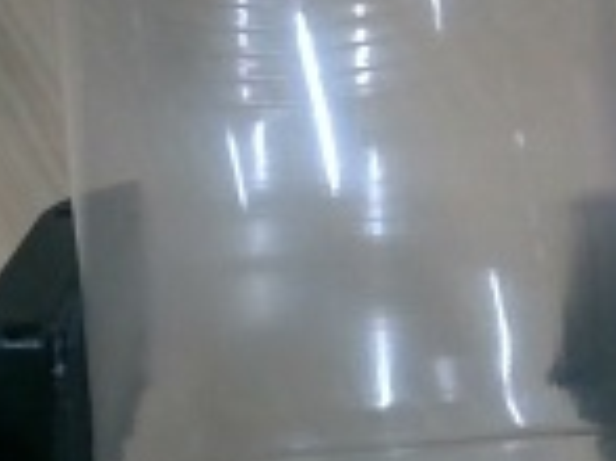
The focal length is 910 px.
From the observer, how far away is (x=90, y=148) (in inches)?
3.11

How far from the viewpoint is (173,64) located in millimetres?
76

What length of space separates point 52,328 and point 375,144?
30 mm

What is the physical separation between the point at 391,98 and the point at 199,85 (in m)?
0.016

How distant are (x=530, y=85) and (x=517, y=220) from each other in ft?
0.038

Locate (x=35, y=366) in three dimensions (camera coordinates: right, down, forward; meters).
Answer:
(-0.021, 0.011, 0.070)

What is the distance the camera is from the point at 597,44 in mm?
81

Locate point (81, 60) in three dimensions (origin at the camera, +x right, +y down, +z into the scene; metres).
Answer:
(-0.020, -0.015, 0.079)

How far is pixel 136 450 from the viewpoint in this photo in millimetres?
75

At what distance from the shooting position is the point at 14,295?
7.8 centimetres

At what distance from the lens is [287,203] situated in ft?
0.243

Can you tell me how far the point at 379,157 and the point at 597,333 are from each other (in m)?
0.024

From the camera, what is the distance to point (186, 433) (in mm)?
74

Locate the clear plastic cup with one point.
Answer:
[354,111]

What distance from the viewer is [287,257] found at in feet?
0.243
